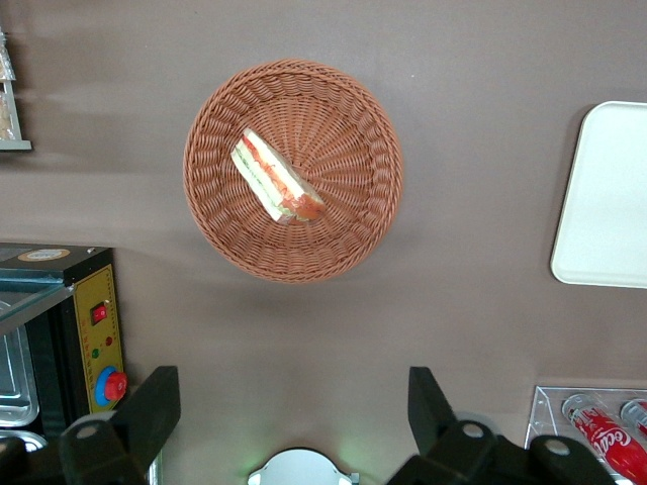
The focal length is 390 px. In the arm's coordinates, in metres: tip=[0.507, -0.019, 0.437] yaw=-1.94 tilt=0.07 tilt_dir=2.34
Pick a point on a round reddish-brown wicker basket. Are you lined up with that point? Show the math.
Round reddish-brown wicker basket: at (344, 233)
Where the gripper would land: (325, 216)
Gap right in the image ≈ 0.027 m
Gap up in the image ≈ -0.026 m
Image right, in the arm's axes = (cos(yaw), sin(yaw)) = (cos(-1.94), sin(-1.94)) = (-0.361, -0.933)
Image up, in the arm's axes = (-sin(yaw), cos(yaw)) = (0.933, -0.361)
Move = gap right × image right + gap up × image up = 0.027 × (-0.361, -0.933) + (-0.026) × (0.933, -0.361) = (-0.034, -0.016) m
Target = tip + move = (0.507, -0.019) + (-0.034, -0.016) = (0.473, -0.035) m
Length of the move = √((-0.034)² + (-0.016)²) = 0.038 m
Lined up (within 0.02 m)? 0.038 ≥ 0.02, so no
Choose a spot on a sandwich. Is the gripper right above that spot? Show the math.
Sandwich: at (276, 187)
Where the gripper would land: (325, 216)
Gap right in the image ≈ -0.055 m
Gap up in the image ≈ 0.051 m
Image right, in the arm's axes = (cos(yaw), sin(yaw)) = (cos(-1.94), sin(-1.94)) = (-0.361, -0.933)
Image up, in the arm's axes = (-sin(yaw), cos(yaw)) = (0.933, -0.361)
Move = gap right × image right + gap up × image up = -0.055 × (-0.361, -0.933) + 0.051 × (0.933, -0.361) = (0.067, 0.033) m
Target = tip + move = (0.507, -0.019) + (0.067, 0.033) = (0.574, 0.014) m
Length of the move = √(0.067² + 0.033²) = 0.075 m
Lined up (within 0.02 m)? 0.075 ≥ 0.02, so no
